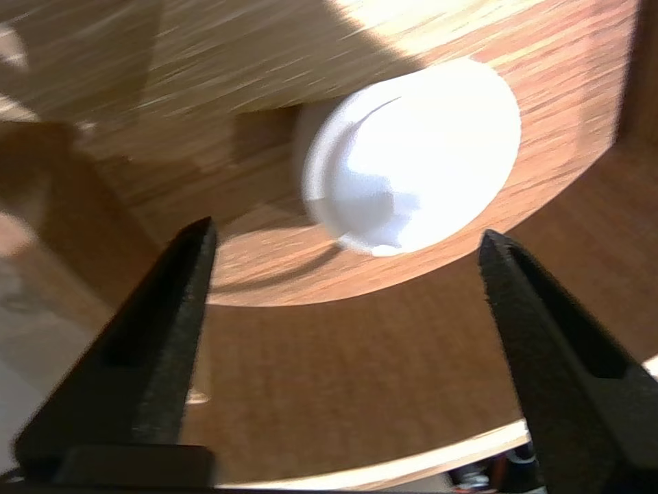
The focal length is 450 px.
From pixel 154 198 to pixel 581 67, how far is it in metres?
0.212

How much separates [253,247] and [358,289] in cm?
7.9

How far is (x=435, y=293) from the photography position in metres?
0.279

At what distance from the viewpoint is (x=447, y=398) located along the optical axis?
232 millimetres

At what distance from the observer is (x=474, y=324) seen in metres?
0.258

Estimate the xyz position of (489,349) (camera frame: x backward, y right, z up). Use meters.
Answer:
(-0.244, 0.087, -0.055)

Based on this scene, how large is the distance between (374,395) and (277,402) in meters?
0.051

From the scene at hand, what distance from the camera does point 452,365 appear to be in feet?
0.802

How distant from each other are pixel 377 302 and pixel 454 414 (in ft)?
0.274

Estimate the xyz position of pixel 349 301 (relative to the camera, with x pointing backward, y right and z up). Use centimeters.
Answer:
(-28.7, 1.4, -3.5)

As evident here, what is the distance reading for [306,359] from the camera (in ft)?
0.831

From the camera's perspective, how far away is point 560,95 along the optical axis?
226 mm

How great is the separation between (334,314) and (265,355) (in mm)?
52

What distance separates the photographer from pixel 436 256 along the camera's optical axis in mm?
282

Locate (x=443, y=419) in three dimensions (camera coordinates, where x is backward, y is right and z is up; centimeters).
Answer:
(-22.5, 5.7, -8.6)

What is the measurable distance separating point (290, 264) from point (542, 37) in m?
0.165

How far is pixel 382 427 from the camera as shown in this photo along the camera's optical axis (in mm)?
225

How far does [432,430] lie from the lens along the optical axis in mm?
222
